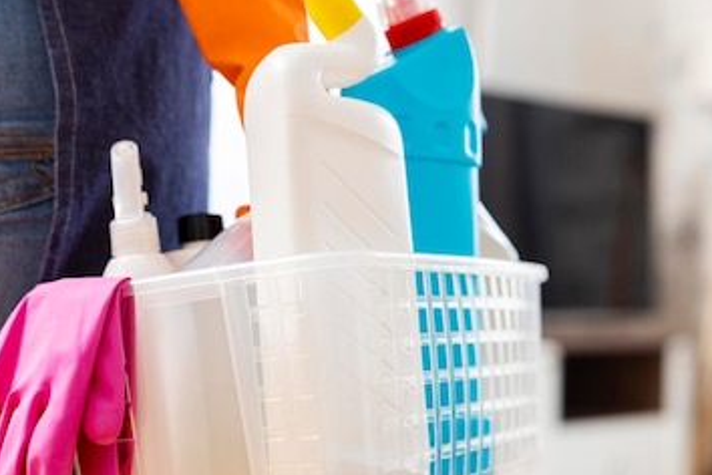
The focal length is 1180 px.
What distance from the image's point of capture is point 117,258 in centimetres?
62

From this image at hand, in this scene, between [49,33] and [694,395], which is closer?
[49,33]

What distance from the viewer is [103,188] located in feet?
2.13

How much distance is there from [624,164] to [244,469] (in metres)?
3.02

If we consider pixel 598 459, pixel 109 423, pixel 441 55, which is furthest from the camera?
pixel 598 459

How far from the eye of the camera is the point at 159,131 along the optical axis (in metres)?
0.68

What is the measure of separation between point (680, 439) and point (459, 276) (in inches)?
104

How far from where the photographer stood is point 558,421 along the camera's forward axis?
9.21 feet

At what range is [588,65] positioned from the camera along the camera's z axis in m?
3.68

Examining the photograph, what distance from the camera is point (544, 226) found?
10.5ft

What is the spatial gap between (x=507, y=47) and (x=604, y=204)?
53 centimetres

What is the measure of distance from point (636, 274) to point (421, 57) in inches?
116

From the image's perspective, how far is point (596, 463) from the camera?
289 centimetres

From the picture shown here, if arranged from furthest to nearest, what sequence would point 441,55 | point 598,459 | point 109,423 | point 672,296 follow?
point 672,296, point 598,459, point 441,55, point 109,423

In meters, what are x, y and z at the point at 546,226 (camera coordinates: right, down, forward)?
(0.52, -0.03, 3.22)

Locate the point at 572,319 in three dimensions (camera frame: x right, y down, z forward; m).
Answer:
(0.60, 0.23, 3.30)

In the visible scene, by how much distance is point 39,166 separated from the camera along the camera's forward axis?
63cm

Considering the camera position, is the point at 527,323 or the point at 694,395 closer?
the point at 527,323

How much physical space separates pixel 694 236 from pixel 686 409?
72 cm

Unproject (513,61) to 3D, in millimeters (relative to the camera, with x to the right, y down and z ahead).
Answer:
(461, -514, 3427)

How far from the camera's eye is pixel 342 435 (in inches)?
22.5

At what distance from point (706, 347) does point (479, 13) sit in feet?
3.90
